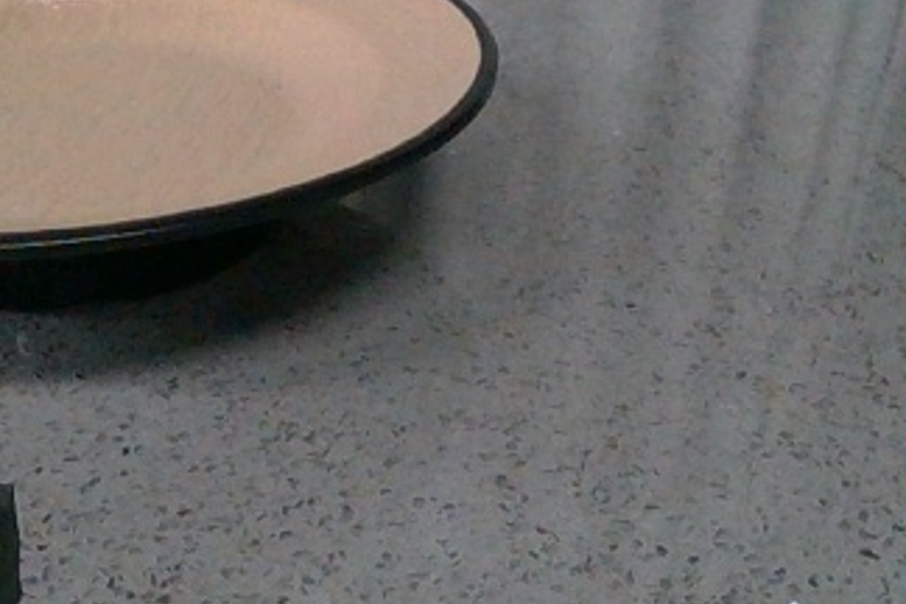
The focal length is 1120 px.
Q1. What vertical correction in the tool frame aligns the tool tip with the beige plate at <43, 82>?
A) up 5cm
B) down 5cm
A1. B) down 5cm

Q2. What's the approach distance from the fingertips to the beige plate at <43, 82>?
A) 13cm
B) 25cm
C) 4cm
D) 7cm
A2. B) 25cm

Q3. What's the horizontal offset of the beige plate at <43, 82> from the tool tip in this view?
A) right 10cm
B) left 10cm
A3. B) left 10cm

